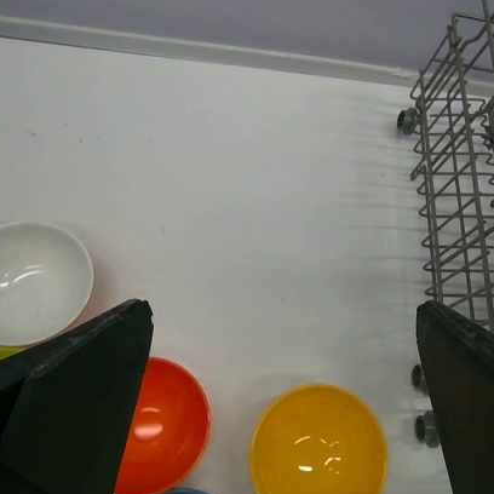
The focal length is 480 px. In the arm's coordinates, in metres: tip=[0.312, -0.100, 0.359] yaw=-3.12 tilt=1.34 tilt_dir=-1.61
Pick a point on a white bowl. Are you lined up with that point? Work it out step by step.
White bowl: pixel (22, 280)
Spot straight below the gripper: (221, 423)
Error right in the image ≈ -0.198 m
Error up in the image ≈ 0.124 m
Image right, in the arm's axes = (cos(yaw), sin(yaw)) = (cos(-3.12), sin(-3.12)) = (-1.000, -0.022)
Image up, in the arm's axes = (-sin(yaw), cos(yaw)) = (0.022, -1.000)
Move = error right · image right + error up · image up = -0.198 · (-1.000, -0.022) + 0.124 · (0.022, -1.000) = (0.201, -0.120) m
Target = tip + move = (0.312, -0.100) + (0.201, -0.120) = (0.513, -0.220) m
Length of the move = √(0.201² + (-0.120)²) = 0.234 m
Lined up (within 0.02 m)? 0.234 ≥ 0.02, so no
